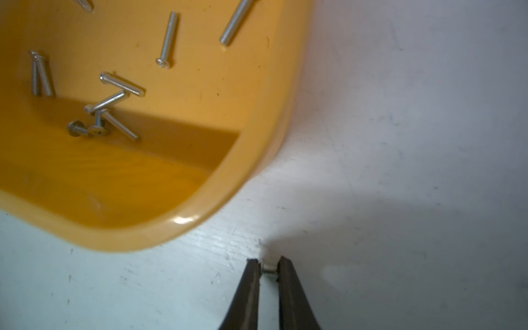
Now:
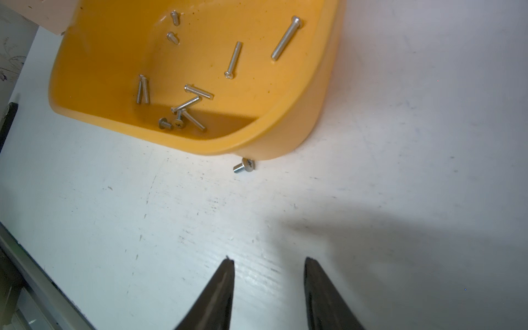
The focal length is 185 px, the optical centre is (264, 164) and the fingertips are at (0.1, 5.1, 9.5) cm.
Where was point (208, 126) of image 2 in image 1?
[141, 134]
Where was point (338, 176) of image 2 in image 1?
[310, 207]
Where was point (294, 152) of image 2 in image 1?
[258, 175]
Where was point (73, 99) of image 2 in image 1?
out of view
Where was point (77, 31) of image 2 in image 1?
out of view
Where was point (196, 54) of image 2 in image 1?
[114, 25]
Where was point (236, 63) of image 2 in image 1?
[172, 46]
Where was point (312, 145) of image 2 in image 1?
[278, 165]
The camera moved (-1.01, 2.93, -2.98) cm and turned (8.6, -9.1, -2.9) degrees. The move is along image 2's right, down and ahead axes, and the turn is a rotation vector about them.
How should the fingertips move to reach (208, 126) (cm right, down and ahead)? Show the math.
In image 1: (141, 134)
Lens distortion: small
Without the rotation = (141, 134) rotated by (-8.6, 9.1, 2.9) degrees = (182, 159)
Parallax in y = 159 - 126 = 33 px
Pixels from centre = 159 - 164 = -5 px
Depth = (focal length * move down - pixels from centre * move ahead) / parallax = (185 * 2.93 - (-5) * (-2.98)) / 33 = (542.05 - 14.9) / 33 = 527.15 / 33 = 16.0 cm
Right of the camera: about -4.9 cm
Down from the camera: about -3.0 cm
From the fingertips = (right, down, depth) - fingertips = (-4.9, -3.0, 16.0) - (0.1, 5.1, 9.5) = (-5.0, -8.1, 6.5) cm
Between the fingers? no
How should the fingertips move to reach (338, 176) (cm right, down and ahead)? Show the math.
In image 1: (310, 207)
Lens distortion: small
Without the rotation = (310, 207) rotated by (-8.6, 9.1, 2.9) degrees = (343, 244)
Parallax in y = 244 - 176 = 68 px
Pixels from centre = 244 - 164 = 80 px
Depth = (focal length * move down - pixels from centre * move ahead) / parallax = (185 * 2.93 - 80 * (-2.98)) / 68 = (542.05 - (-238.4)) / 68 = 780.45 / 68 = 11.5 cm
Right of the camera = (x - centre x) * depth / focal length = (338 - 264) * 11.5 / 185 = 4.6 cm
Down from the camera = (y - centre y) * depth / focal length = (176 - 164) * 11.5 / 185 = 0.7 cm
From the fingertips = (right, down, depth) - fingertips = (4.6, 0.7, 11.5) - (0.1, 5.1, 9.5) = (4.5, -4.4, 2.0) cm
Between the fingers? no
